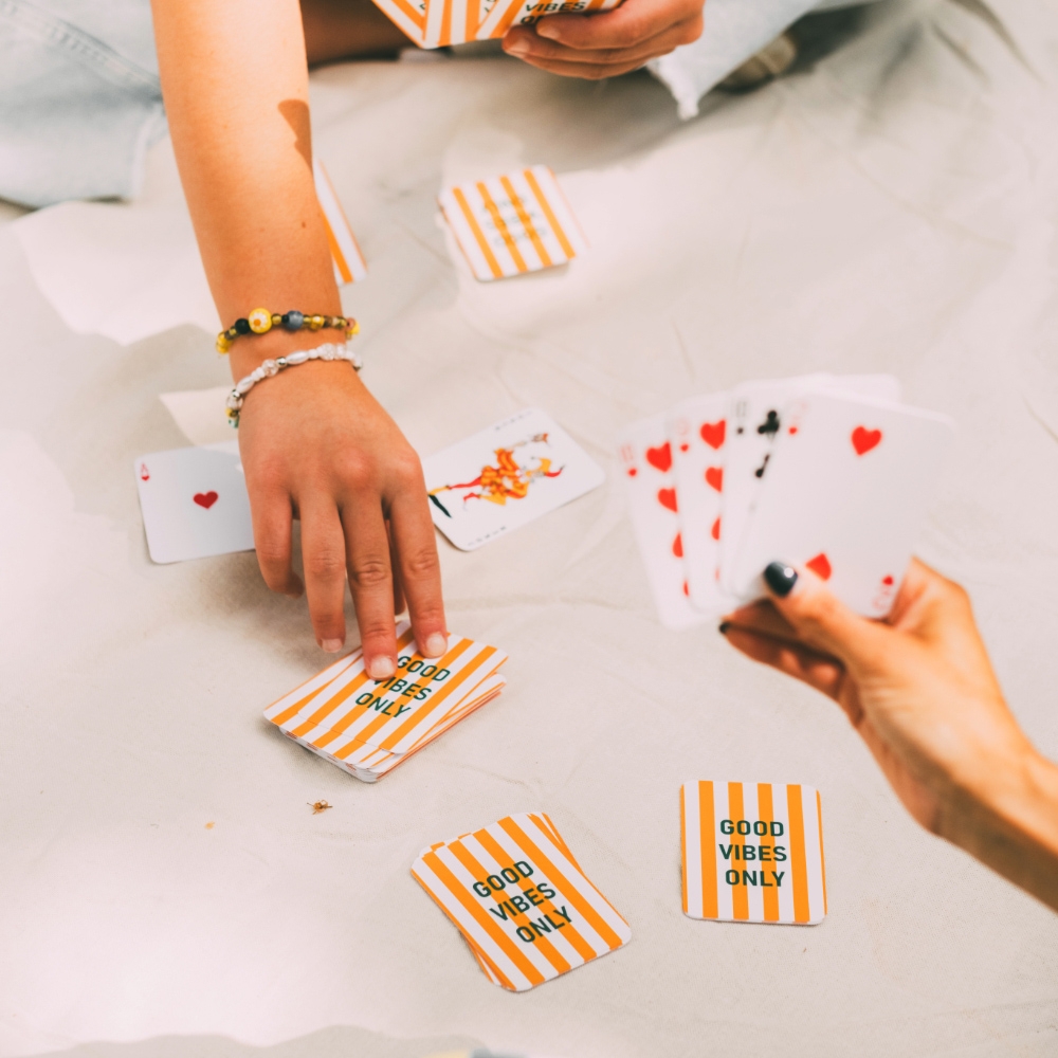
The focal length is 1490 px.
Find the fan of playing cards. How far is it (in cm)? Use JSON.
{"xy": [782, 491], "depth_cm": 58.7}
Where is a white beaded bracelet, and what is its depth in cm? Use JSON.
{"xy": [280, 366], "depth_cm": 66.9}
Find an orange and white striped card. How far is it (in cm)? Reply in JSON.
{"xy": [387, 704], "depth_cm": 65.6}
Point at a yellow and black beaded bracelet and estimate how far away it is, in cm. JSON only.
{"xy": [284, 322], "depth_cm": 67.9}
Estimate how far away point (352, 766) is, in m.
0.635
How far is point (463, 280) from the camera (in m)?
0.846
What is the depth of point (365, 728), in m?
0.646
